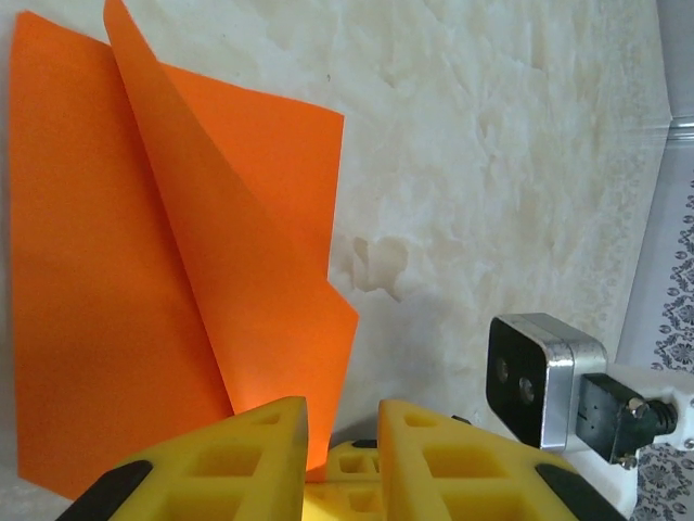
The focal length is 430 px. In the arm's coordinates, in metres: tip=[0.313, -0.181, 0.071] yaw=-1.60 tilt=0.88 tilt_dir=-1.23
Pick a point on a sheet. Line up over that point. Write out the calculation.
Sheet: pixel (162, 272)
Going straight down, the gripper lands at: (225, 362)
Error right in the image ≈ -0.012 m
Error up in the image ≈ 0.027 m
Image right, in the arm's axes = (cos(yaw), sin(yaw)) = (cos(-1.60), sin(-1.60)) = (-0.029, -1.000)
Image up, in the arm's axes = (-sin(yaw), cos(yaw)) = (1.000, -0.029)
Move = error right · image right + error up · image up = -0.012 · (-0.029, -1.000) + 0.027 · (1.000, -0.029) = (0.027, 0.011) m
New position = tip + move = (0.313, -0.181) + (0.027, 0.011) = (0.340, -0.170) m
Distance to move = √(0.027² + 0.011²) = 0.029 m
Already lined up (within 0.02 m)? 0.029 ≥ 0.02, so no
